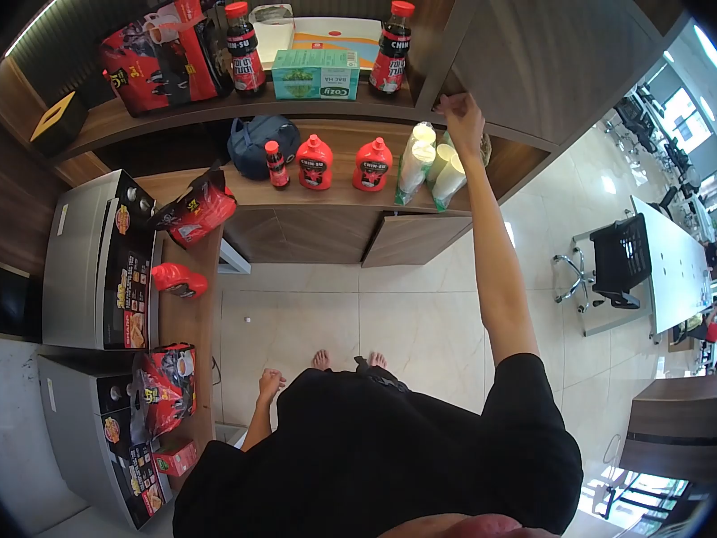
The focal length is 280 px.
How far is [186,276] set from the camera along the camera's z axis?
2.055 ft

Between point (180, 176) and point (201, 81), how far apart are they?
502mm

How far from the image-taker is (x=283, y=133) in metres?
0.79

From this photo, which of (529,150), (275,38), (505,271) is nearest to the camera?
(505,271)

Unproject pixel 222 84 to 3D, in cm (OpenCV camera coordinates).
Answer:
(-25.4, -35.0, 38.6)

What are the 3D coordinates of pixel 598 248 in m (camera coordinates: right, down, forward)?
(1.657, -0.139, 1.350)

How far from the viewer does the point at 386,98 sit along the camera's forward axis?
0.46 meters

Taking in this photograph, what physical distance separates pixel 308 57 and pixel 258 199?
1.847ft

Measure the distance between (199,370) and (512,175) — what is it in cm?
111.8

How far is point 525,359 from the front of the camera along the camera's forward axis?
0.26 meters

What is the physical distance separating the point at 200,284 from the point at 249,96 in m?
0.52

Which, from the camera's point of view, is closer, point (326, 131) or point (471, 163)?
point (471, 163)

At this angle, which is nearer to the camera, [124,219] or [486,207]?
[486,207]

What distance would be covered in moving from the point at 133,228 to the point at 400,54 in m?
0.77

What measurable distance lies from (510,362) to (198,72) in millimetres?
658

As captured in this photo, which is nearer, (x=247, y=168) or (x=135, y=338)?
(x=135, y=338)

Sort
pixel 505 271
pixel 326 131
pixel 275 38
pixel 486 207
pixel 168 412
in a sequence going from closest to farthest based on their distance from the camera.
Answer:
pixel 505 271 → pixel 486 207 → pixel 275 38 → pixel 168 412 → pixel 326 131

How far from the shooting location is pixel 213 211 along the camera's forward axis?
26.88 inches

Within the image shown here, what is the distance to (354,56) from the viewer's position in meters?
0.37

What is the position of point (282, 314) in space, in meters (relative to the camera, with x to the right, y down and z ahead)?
(-0.428, 0.260, 1.507)

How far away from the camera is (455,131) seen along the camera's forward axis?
15.59 inches

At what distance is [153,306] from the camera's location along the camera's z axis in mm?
654

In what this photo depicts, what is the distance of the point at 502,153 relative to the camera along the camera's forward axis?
29.92 inches
